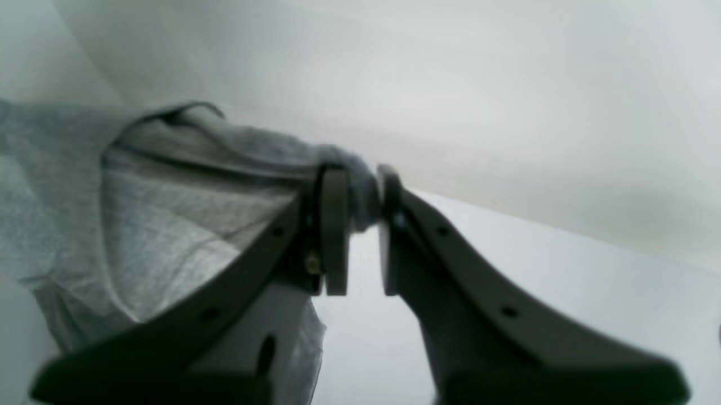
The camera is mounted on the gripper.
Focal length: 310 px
* **camera distance difference the spot at pixel [382, 99] vs the spot at pixel [517, 53]:** 11.7 centimeters
* **camera distance difference the spot at pixel [491, 91] vs the spot at pixel [196, 378]:** 33.3 centimeters
